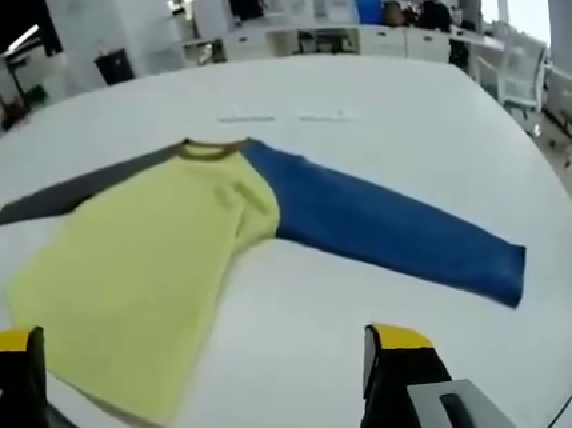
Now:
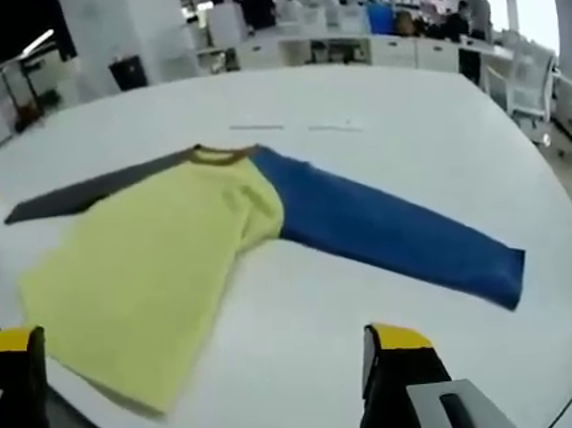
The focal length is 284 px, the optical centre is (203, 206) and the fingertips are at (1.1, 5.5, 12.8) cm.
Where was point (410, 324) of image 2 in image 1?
[410, 324]
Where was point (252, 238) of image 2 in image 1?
[247, 237]
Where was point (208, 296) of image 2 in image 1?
[204, 297]
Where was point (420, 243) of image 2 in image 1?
[419, 239]
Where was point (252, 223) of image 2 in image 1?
[246, 221]
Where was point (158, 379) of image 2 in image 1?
[156, 387]
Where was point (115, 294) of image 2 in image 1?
[106, 298]
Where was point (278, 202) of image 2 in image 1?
[272, 198]
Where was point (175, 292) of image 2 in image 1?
[168, 296]
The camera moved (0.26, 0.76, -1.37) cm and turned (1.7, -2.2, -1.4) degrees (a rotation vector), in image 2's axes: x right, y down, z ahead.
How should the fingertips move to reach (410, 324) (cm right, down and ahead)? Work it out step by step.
Match in image 1: (410, 324)
Lens distortion: too large to triangulate
Depth by eye ≈ 17.8 cm
Right of the camera ≈ 17.6 cm
Down from the camera ≈ 10.1 cm
Offset = (right, down, depth) − fingertips = (17.6, 10.1, 17.8) − (1.1, 5.5, 12.8) = (16.5, 4.6, 5.0) cm
Between the fingers? no
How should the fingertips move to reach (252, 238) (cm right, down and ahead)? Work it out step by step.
Match in image 1: (247, 237)
Lens distortion: small
Corrected for the turn = (247, 237) rotated by (-1.7, 2.2, 1.4) degrees = (258, 247)
Disparity in y = 247 − 238 = 9 px, too small to triangulate
Depth by eye ≈ 31.2 cm
Right of the camera = (x − centre x) × depth ÷ focal length = (252 − 203) × 31.2 ÷ 284 = 5.4 cm
Down from the camera = (y − centre y) × depth ÷ focal length = (238 − 206) × 31.2 ÷ 284 = 3.5 cm
Offset = (right, down, depth) − fingertips = (5.4, 3.5, 31.2) − (1.1, 5.5, 12.8) = (4.3, -2.0, 18.4) cm
Between the fingers? no
